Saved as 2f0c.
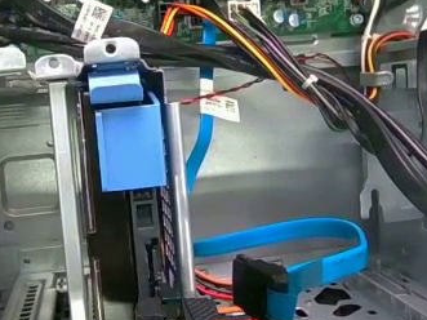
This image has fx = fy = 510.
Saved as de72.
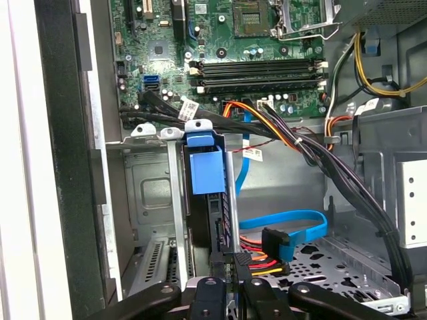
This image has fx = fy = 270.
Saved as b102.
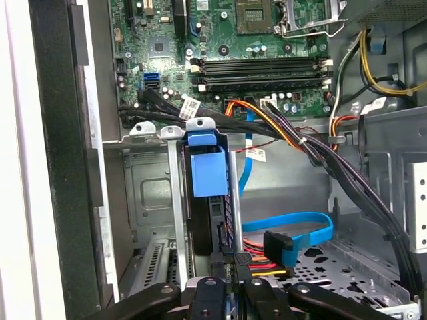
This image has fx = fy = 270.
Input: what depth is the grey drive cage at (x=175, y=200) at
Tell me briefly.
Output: Looks like 163 mm.
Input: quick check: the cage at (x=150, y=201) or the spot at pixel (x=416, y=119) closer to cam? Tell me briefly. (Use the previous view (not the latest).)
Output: Going with the spot at pixel (x=416, y=119).
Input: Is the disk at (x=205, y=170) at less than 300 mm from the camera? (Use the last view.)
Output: yes
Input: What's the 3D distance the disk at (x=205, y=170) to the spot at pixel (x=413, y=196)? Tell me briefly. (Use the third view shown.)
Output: Approximately 139 mm.
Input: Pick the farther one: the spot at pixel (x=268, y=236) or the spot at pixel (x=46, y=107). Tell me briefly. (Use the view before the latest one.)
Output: Farther: the spot at pixel (x=268, y=236)
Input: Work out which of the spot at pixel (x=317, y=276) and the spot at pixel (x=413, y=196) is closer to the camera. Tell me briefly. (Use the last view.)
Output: Looks like the spot at pixel (x=413, y=196).
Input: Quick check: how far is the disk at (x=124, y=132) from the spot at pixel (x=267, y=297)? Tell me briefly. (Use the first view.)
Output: I'd say 78 mm.
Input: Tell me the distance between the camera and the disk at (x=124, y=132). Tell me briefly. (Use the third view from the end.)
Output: Maybe 160 mm.
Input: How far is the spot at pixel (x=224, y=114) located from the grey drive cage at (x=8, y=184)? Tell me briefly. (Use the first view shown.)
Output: Roughly 139 mm.
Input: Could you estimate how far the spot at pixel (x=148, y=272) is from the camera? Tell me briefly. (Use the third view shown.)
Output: Looks like 232 mm.
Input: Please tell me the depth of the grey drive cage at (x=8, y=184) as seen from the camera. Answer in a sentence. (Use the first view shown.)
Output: The camera is 299 mm from the grey drive cage at (x=8, y=184).
